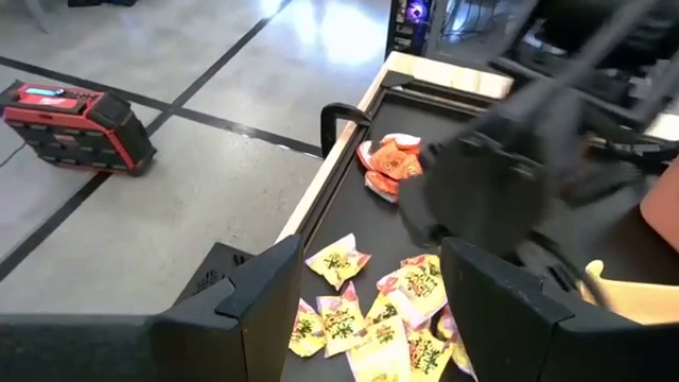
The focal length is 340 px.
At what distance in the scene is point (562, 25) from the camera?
7.02 inches

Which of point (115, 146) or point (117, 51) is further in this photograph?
point (117, 51)

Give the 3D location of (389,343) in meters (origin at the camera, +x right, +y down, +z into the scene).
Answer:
(0.057, 0.179, 0.411)

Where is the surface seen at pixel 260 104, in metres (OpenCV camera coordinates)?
(-0.488, -0.532, 2.034)

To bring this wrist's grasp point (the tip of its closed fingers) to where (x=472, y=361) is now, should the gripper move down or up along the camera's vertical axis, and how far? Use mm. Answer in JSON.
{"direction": "down", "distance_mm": 23}

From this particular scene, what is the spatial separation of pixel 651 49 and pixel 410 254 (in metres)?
0.383

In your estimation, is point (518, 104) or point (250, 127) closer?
point (518, 104)

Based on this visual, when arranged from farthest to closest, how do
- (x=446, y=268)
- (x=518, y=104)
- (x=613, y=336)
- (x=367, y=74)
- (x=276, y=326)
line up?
(x=367, y=74) > (x=518, y=104) > (x=446, y=268) > (x=276, y=326) > (x=613, y=336)

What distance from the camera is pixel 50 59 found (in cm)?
227.6

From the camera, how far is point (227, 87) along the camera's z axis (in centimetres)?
213.0

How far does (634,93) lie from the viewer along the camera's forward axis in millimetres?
166

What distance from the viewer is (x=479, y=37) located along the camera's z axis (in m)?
2.500

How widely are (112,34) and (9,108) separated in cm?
141.6

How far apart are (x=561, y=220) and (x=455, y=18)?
2.414 meters

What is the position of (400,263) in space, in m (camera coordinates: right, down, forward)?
(0.084, 0.101, 0.498)

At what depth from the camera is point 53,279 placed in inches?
53.07

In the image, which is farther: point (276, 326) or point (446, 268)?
point (446, 268)

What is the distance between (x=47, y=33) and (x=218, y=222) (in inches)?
88.86

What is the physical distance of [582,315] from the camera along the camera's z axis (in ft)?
0.198

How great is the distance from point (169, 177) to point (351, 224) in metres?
1.434

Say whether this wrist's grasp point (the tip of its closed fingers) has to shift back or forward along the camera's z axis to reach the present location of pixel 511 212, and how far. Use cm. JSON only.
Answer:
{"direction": "forward", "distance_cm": 5.8}

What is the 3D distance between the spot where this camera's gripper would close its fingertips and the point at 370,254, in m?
0.406

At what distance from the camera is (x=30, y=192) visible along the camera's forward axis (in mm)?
1605

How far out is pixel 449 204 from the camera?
0.620 ft

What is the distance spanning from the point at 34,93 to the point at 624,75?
1.940 m

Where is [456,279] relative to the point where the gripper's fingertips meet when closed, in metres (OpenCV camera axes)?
(0.021, 0.004, -0.015)

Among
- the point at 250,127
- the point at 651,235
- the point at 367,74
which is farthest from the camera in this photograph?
the point at 367,74
